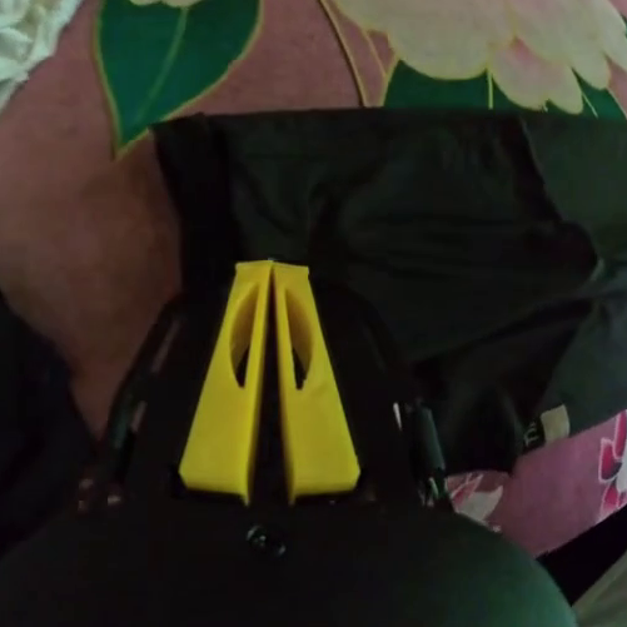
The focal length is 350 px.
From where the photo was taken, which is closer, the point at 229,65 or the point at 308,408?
the point at 308,408

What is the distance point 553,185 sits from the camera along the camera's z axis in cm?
23.6

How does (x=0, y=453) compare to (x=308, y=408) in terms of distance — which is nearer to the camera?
(x=308, y=408)

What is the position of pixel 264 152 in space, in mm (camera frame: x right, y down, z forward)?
(-29, -99, 200)

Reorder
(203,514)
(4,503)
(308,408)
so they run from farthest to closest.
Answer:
(4,503), (308,408), (203,514)

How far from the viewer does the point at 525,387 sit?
23.3cm

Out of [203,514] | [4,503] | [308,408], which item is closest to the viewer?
[203,514]

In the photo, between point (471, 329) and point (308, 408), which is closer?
point (308, 408)

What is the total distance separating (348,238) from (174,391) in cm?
16.6

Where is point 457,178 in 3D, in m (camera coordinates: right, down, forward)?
(0.104, -0.092, 0.228)

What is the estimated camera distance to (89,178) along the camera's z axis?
8.13 inches

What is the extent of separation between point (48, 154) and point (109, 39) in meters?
0.113

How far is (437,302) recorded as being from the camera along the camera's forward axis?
0.750 feet

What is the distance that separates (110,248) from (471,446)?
287mm

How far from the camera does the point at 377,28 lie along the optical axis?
22.0cm

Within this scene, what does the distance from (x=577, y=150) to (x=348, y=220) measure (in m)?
0.224

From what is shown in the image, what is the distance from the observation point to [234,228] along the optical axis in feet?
0.648

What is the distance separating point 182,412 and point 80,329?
0.194m

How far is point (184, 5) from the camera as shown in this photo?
205mm

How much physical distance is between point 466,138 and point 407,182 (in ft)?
0.209

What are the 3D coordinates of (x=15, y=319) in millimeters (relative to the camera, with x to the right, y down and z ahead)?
(-188, 9, 173)

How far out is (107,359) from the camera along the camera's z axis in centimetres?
21.6

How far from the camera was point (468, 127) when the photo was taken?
0.748 ft
